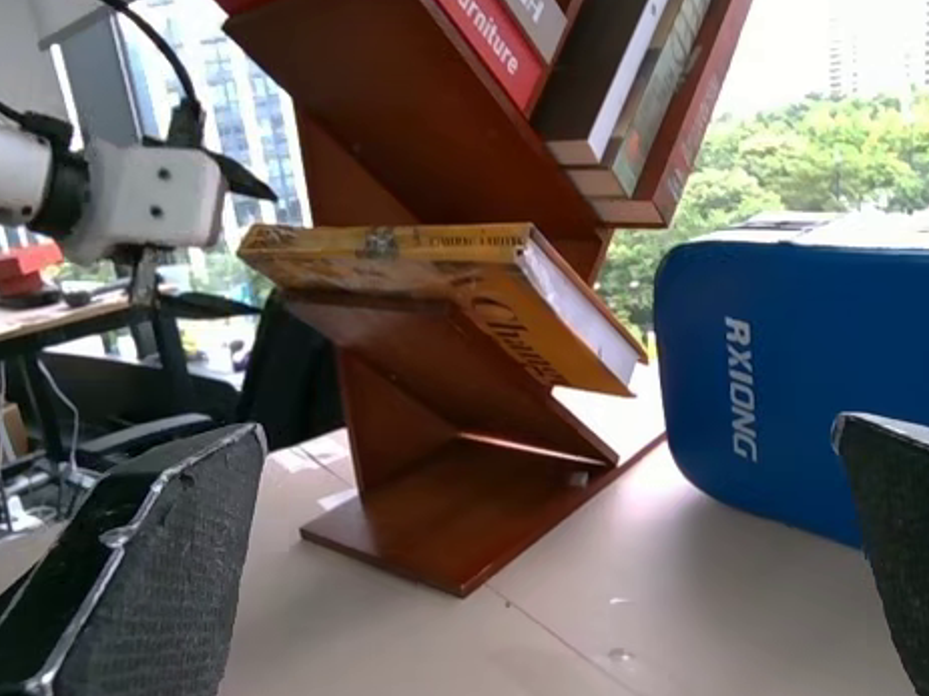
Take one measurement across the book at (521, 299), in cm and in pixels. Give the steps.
Physical size ≈ 17.3 cm
Edges: (322, 229), (636, 340)
Size in the image = sqrt((636 - 322)^2 + (340 - 229)^2) = 333 px
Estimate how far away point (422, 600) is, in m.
0.434
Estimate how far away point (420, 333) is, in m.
0.444
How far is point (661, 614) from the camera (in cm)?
38.9
